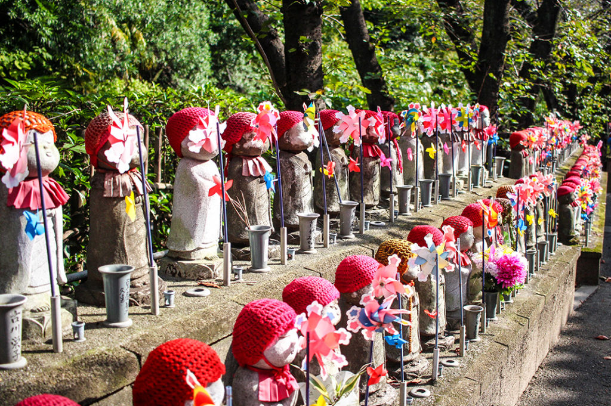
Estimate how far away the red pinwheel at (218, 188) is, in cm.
303.3
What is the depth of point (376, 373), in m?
2.385
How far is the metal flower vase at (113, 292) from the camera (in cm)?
251.2
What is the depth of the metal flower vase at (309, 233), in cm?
381.0
